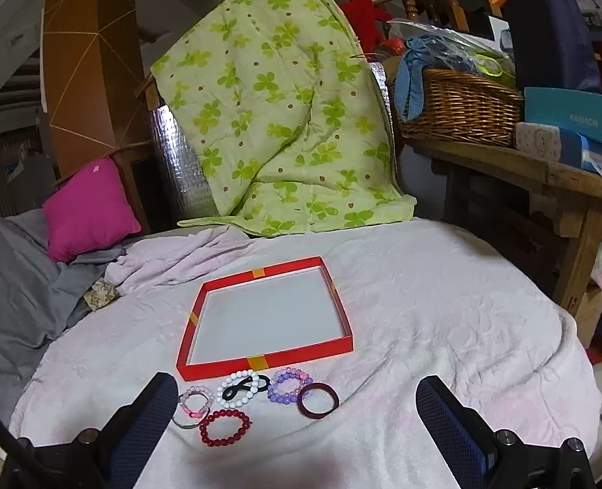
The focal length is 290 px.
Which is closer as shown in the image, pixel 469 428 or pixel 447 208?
pixel 469 428

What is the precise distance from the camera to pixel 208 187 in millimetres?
1198

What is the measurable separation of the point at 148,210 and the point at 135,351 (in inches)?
32.28

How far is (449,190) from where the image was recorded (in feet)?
3.74

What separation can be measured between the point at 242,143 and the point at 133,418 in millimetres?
1092

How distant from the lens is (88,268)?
76.0 cm

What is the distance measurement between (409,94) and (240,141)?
2.108 ft

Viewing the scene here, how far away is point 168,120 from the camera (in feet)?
3.61

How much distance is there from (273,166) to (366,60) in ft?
1.87

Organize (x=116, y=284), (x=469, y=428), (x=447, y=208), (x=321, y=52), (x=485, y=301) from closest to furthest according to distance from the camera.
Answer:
(x=469, y=428) < (x=485, y=301) < (x=116, y=284) < (x=321, y=52) < (x=447, y=208)

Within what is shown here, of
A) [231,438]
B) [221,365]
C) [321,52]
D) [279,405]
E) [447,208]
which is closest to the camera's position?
[231,438]

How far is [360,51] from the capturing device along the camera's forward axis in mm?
931

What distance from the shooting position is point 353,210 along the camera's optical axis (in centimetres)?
95.3

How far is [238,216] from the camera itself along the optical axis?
3.746 feet

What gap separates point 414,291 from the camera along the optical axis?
1.657 ft

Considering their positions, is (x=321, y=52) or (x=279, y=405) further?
(x=321, y=52)

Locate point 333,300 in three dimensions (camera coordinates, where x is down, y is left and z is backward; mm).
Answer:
(100, -58, -506)

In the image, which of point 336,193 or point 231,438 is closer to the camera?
point 231,438

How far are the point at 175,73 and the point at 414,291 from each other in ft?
4.00

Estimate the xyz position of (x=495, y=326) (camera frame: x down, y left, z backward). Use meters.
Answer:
(0.119, -0.318, -0.374)

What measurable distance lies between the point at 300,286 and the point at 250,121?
2.435 ft

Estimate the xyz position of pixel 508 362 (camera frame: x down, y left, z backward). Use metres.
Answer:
(0.151, -0.296, -0.300)

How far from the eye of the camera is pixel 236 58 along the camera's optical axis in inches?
38.21
